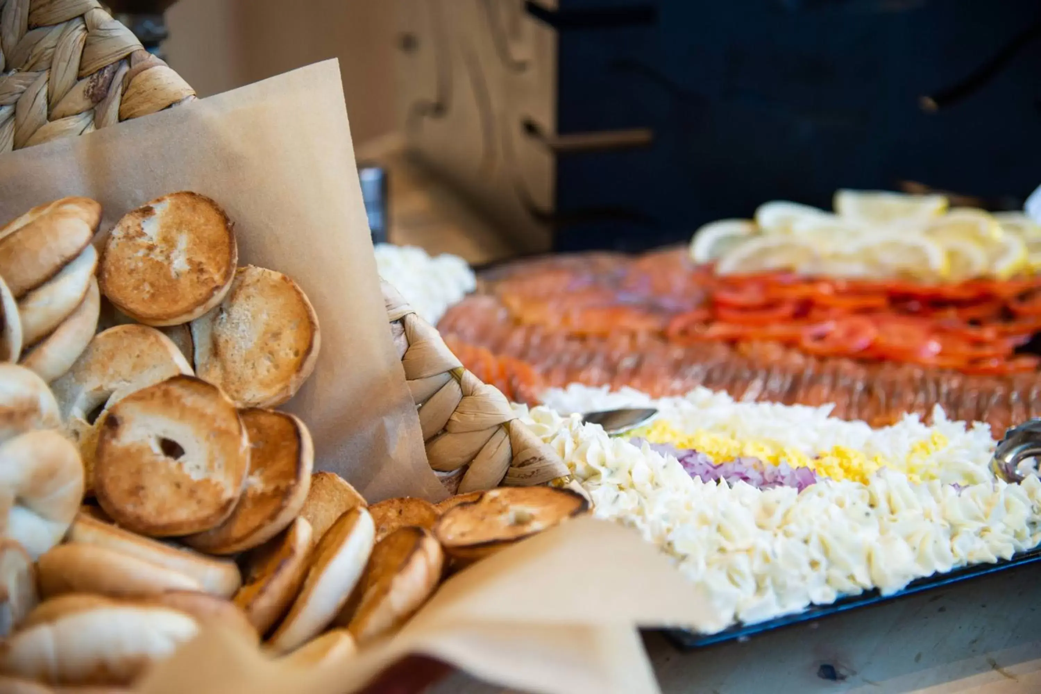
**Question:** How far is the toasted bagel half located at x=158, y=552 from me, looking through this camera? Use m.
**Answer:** About 0.798 m.

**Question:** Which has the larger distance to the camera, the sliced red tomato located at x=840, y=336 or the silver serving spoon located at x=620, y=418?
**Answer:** The sliced red tomato.

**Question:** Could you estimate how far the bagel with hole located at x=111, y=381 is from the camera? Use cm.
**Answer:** About 89.1 cm.

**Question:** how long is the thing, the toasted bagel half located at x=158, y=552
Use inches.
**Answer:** About 4.0 in.

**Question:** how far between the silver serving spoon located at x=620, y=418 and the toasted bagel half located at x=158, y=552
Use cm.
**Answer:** About 42.7 cm.

